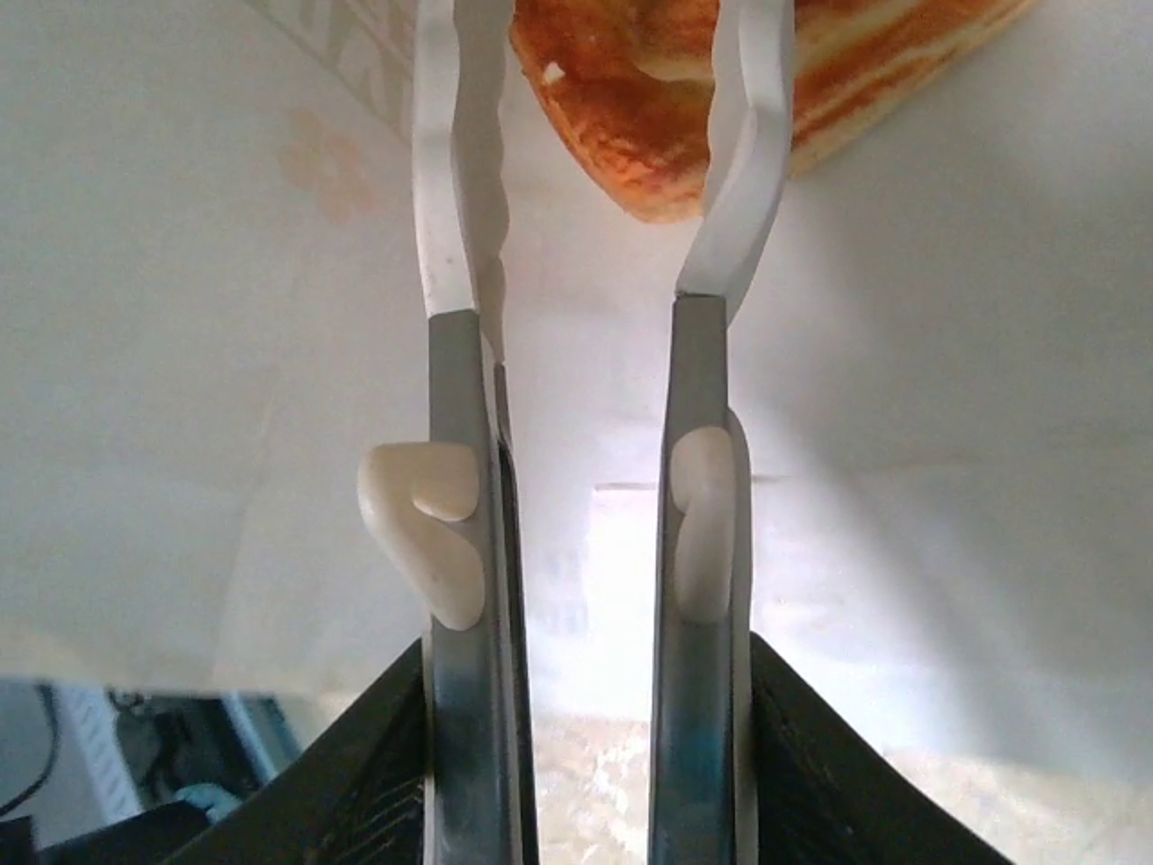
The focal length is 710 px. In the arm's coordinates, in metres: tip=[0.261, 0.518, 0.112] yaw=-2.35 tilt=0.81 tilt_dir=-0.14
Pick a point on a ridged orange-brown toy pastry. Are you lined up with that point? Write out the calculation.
Ridged orange-brown toy pastry: pixel (635, 98)
Spot straight below the gripper: (587, 668)
Error right in the picture: about -0.020 m (measured in the arm's xy plane; from this camera angle, the point appears right of the landing spot)
Error up in the picture: about 0.120 m
Picture right, in the arm's axes = (cos(yaw), sin(yaw)) = (cos(-2.35), sin(-2.35)) = (-0.703, -0.711)
Picture up, in the arm's axes = (-sin(yaw), cos(yaw)) = (0.711, -0.703)
Move = error right * picture right + error up * picture up = -0.020 * (-0.703, -0.711) + 0.120 * (0.711, -0.703) = (0.099, -0.070) m
Target = tip + move = (0.261, 0.518) + (0.099, -0.070) = (0.360, 0.448) m
Length of the move = sqrt(0.099^2 + (-0.070)^2) = 0.121 m
Lined up (within 0.02 m)? 0.121 >= 0.02, so no
